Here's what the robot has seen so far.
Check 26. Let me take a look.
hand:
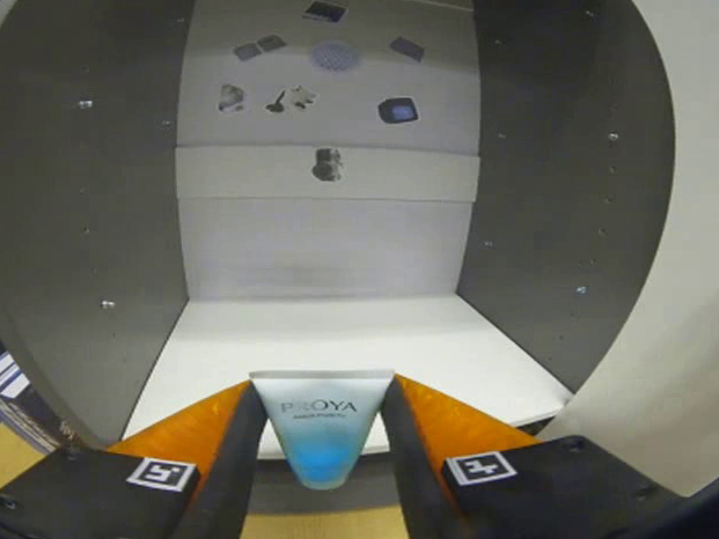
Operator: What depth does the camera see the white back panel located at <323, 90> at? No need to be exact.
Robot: 41 cm
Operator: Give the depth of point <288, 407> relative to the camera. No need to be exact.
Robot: 14 cm
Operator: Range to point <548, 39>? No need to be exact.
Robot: 28 cm
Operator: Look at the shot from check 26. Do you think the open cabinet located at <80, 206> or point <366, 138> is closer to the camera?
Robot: the open cabinet located at <80, 206>
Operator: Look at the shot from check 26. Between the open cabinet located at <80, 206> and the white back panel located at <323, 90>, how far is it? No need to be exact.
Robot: 33 cm
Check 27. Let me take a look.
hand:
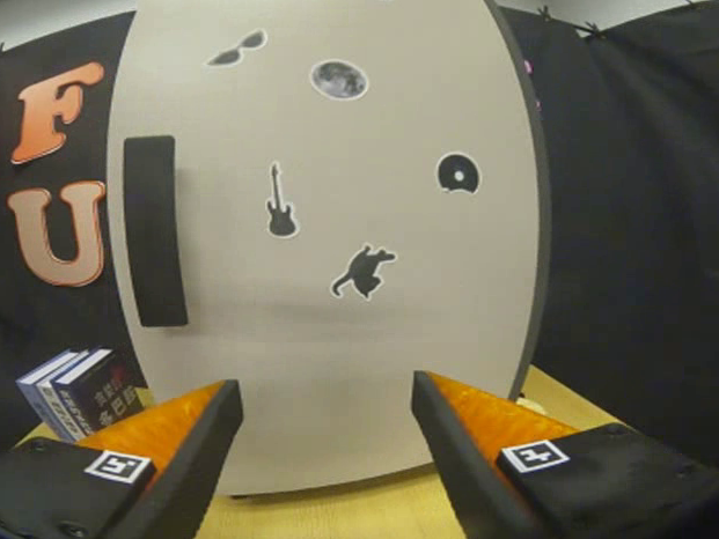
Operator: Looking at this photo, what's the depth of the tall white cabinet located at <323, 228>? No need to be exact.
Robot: 30 cm
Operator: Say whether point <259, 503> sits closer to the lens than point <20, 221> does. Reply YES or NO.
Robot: YES
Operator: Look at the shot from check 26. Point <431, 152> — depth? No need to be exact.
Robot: 46 cm
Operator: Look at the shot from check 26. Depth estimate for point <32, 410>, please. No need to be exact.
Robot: 29 cm
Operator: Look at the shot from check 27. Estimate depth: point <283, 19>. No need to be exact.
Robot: 26 cm
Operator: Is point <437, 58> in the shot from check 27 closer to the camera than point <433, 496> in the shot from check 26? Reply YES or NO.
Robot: NO
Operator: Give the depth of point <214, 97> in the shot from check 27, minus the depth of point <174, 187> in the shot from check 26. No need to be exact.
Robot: -14 cm
